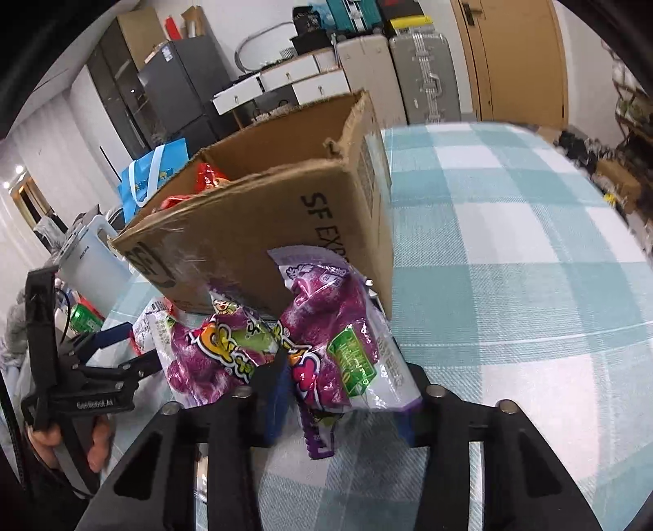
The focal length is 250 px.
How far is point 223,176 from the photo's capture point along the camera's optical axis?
239 mm

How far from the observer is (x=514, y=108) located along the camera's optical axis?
1.339 meters

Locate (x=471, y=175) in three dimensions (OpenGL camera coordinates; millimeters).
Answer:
(153, 124, -240)

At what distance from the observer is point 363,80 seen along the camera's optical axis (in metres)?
1.220

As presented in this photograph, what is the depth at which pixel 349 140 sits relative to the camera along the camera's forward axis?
0.084m

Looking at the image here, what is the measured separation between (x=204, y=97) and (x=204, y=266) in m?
2.205

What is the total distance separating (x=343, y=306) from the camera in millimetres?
102

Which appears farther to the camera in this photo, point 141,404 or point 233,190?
point 141,404

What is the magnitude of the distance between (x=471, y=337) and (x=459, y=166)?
0.224m

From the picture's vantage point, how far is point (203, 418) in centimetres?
6.7

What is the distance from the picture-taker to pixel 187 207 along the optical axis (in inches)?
3.99

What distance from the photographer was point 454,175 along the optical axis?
0.809 ft

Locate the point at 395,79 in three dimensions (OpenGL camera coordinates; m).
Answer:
(0.361, 1.286, -1.170)

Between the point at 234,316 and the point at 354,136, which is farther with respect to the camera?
the point at 234,316

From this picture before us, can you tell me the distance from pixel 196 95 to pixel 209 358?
7.367ft

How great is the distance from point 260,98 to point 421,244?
2.177m

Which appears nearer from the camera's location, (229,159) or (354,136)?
(354,136)

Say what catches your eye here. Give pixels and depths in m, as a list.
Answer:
- purple bag [326, 347]: 0.098 m
- box [285, 212]: 0.093 m
